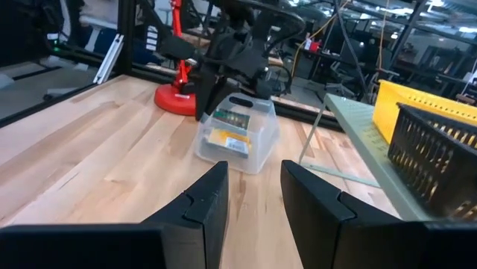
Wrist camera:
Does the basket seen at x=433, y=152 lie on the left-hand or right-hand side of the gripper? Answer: right
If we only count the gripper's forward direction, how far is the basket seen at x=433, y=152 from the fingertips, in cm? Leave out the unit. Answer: 5.9
